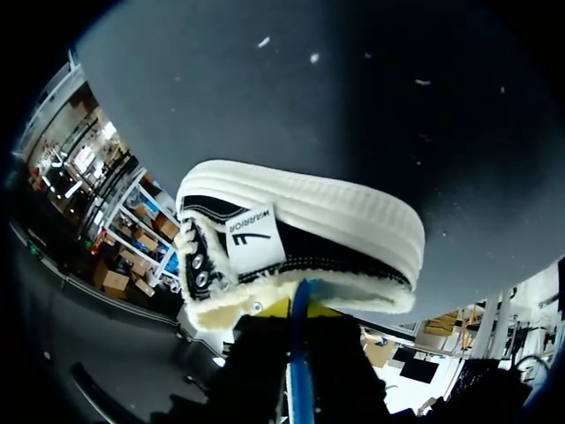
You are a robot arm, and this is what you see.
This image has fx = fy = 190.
Q1. Which is closer to the camera if you compare the surface at (169,352) and the surface at (146,204)?
[A] the surface at (169,352) [B] the surface at (146,204)
A1. B

Q2. Estimate depth: the surface at (266,265).
[A] 0.10m [B] 0.31m [C] 0.18m [D] 0.55m
A2. A

Q3. From the camera, how far is the surface at (287,321)?
[A] 0.08m [B] 0.04m
A3. A

Q4. The surface at (142,169) to the surface at (287,321), how far?
[A] 8.07m [B] 1.57m [C] 2.71m [D] 4.68m
A4. C

Q5. Do you think the surface at (142,169) or the surface at (213,138) is closer to the camera?
[A] the surface at (213,138) [B] the surface at (142,169)
A5. A

Q6. Give the depth of the surface at (405,362) relative to the camera.
[A] 1.88m [B] 3.78m [C] 0.93m [D] 7.62m
A6. A

Q7. Distance from the surface at (146,204) to the surface at (169,352)?
[A] 8.74m [B] 1.82m [C] 3.07m [D] 5.18m
A7. C

